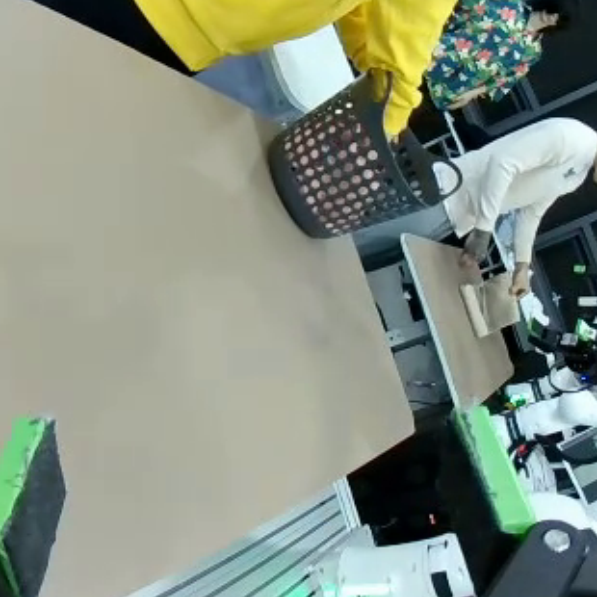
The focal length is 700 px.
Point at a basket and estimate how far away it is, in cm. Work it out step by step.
Pixel: (341, 178)
Edges: (317, 109), (391, 219)
Size in pixels = sqrt((391 - 317)^2 + (219 - 109)^2) = 133 px
Actual size: about 20.6 cm
Distance = focal length * actual size / size in pixels = 700 * 20.6 / 133 = 108.4 cm
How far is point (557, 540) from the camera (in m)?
0.097
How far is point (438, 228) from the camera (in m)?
2.457
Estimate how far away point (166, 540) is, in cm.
57.0
